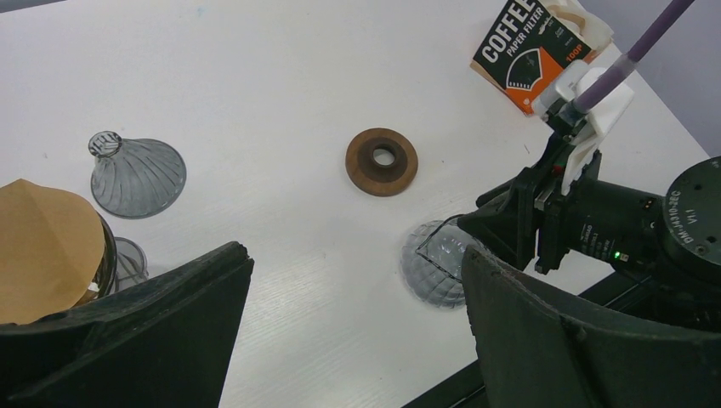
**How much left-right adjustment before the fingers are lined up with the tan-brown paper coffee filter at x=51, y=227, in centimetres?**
left: 20.4 centimetres

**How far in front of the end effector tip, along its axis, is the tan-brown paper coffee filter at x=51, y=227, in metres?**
0.058 metres

